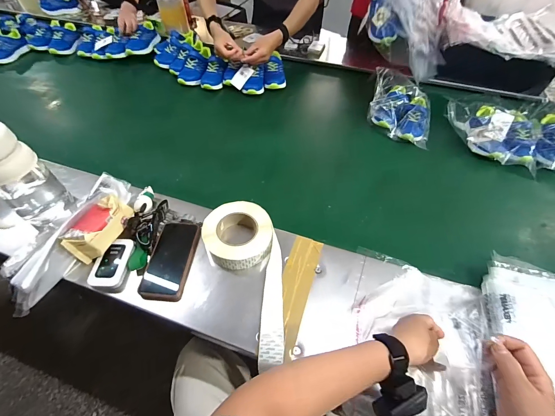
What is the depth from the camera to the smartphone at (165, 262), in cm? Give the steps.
Edge pixels: (181, 222), (157, 300)
Physical span parallel to the image plane ≈ 16.1 cm
Span in pixels = sqrt((181 - 157)^2 + (300 - 222)^2) = 82 px
Focal length ≈ 280 px
Depth = focal length * physical span / span in pixels = 280 * 16.1 / 82 = 55.0 cm
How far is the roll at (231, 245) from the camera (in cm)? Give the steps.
Edge pixels: (201, 233), (274, 233)
Physical span parallel to the image plane ≈ 14.9 cm
Span in pixels = 274 - 201 = 73 px
Depth = focal length * physical span / span in pixels = 280 * 14.9 / 73 = 57.2 cm
